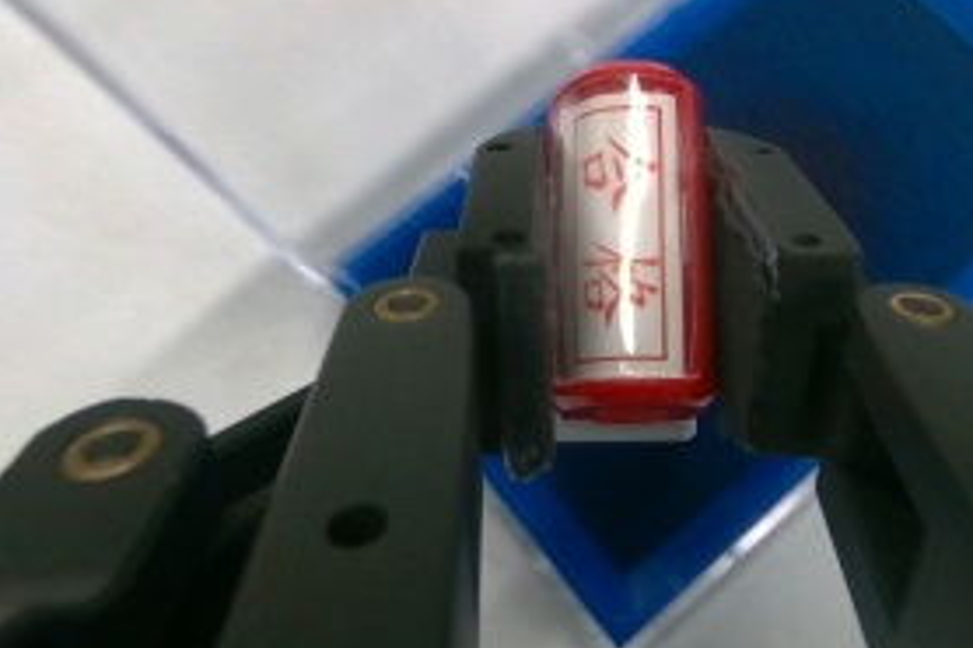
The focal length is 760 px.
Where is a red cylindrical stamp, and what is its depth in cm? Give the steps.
Position in the image: (628, 194)
Edges: (627, 64), (634, 421)
Span in the image = √((634 - 627)² + (421 - 64)²) = 357 px
Actual span ≈ 4.8 cm
Distance from the camera = focal length × actual span / span in the image = 760 × 4.8 / 357 = 10.2 cm
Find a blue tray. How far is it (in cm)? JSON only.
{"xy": [852, 57], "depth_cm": 14.9}
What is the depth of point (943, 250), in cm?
13.7
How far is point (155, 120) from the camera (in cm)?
16.8
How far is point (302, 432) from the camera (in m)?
0.062
